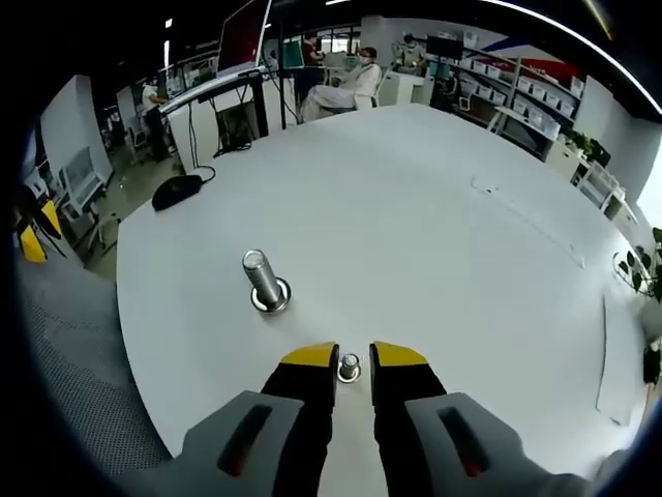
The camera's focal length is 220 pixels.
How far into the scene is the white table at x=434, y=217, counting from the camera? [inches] 11.1 in
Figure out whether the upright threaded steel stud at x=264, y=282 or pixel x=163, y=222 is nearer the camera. the upright threaded steel stud at x=264, y=282
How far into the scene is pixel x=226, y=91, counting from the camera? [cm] 39.0 cm
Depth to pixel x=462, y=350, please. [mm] 164 mm
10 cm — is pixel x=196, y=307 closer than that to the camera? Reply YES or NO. NO
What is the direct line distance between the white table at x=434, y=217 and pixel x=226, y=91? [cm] 56.6 cm
